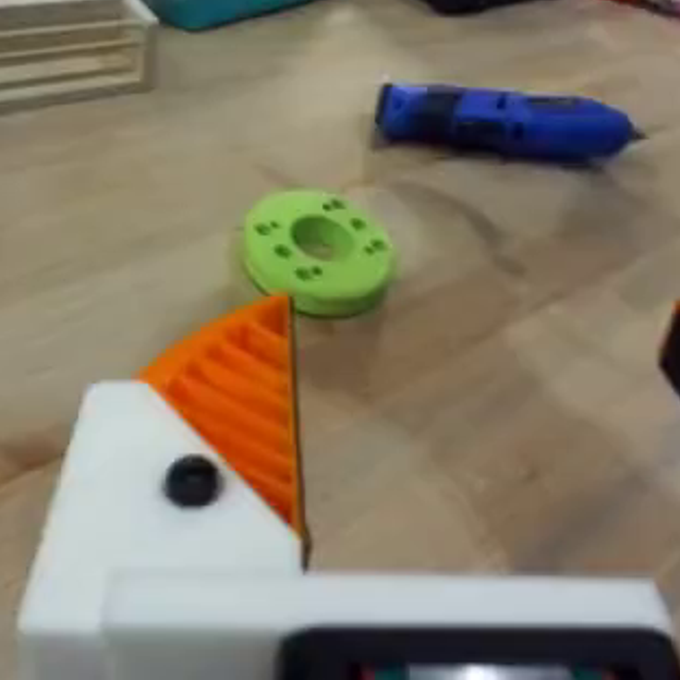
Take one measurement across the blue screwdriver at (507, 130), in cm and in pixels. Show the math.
True size ~ 4.5 cm
Edges: (506, 155), (511, 92)
Size in the image = sqrt((511 - 506)**2 + (155 - 92)**2) = 63 px
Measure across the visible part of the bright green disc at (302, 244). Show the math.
True size ~ 8.9 cm
Edges: (248, 214), (385, 290)
Size in the image = sqrt((385 - 248)**2 + (290 - 214)**2) = 157 px
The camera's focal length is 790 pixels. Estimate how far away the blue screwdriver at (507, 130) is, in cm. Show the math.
Depth = focal length * true size / size in the image = 790 * 4.5 / 63 = 56.4 cm
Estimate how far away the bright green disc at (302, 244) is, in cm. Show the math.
Depth = focal length * true size / size in the image = 790 * 8.9 / 157 = 44.8 cm
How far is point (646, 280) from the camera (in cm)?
53.7
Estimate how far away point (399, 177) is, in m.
0.55
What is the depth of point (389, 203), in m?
0.53
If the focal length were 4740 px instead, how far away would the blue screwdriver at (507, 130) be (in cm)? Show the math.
Depth = focal length * true size / size in the image = 4740 * 4.5 / 63 = 338.6 cm
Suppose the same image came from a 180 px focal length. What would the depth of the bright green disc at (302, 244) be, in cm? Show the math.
Depth = focal length * true size / size in the image = 180 * 8.9 / 157 = 10.2 cm
